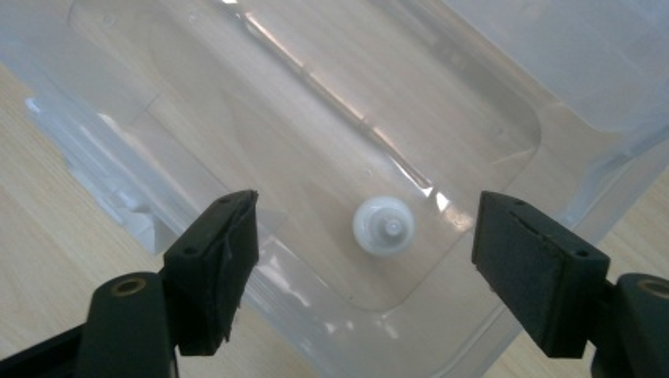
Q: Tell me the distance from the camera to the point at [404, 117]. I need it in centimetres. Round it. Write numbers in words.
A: Twenty-two centimetres
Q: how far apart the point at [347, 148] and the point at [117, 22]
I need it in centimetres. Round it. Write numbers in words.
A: Eighteen centimetres
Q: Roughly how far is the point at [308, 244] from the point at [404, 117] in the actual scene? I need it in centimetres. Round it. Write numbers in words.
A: Ten centimetres
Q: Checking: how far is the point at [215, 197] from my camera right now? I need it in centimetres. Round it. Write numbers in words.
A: Twenty-three centimetres
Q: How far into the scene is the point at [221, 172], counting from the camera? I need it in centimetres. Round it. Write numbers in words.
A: Twenty-three centimetres
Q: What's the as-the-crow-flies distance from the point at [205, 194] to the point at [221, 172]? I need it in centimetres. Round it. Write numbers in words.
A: Two centimetres
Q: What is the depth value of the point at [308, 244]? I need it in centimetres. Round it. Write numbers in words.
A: Twenty-two centimetres
